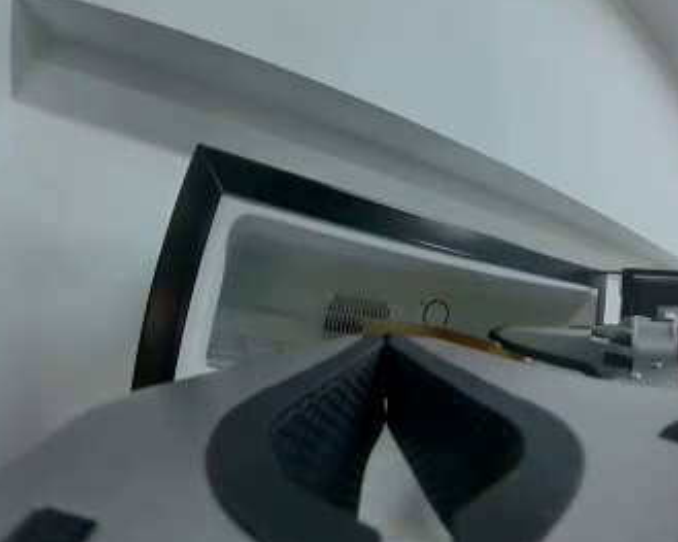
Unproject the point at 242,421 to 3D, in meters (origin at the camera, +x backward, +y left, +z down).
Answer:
(-0.069, 0.021, 0.034)

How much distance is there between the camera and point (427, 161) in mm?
673

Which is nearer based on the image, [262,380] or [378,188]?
[262,380]

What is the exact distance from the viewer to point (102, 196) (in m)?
0.492

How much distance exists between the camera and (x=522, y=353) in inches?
8.15

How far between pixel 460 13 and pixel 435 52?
0.182m

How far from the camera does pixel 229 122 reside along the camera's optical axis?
55.2 centimetres

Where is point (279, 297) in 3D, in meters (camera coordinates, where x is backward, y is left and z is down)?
(-0.385, 0.072, 0.033)

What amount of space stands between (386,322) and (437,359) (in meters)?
0.342

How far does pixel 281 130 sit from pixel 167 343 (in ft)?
1.760

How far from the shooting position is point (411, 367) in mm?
100

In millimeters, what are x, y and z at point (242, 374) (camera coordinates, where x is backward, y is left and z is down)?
(-90, 27, 30)

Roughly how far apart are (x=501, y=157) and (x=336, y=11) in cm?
46.6

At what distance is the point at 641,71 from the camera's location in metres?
0.985

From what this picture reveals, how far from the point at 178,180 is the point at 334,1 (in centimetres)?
45.1

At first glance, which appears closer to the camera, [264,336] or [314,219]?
[314,219]

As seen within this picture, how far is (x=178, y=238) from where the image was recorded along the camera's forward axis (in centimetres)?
15.7

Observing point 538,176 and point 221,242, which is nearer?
point 221,242

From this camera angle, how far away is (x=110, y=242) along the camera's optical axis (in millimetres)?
505

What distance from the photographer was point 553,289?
0.279m

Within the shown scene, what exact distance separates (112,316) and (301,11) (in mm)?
640

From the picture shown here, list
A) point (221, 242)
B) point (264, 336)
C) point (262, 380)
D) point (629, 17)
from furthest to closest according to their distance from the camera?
point (629, 17)
point (264, 336)
point (221, 242)
point (262, 380)

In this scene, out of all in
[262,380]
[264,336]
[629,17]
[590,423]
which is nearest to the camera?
[590,423]
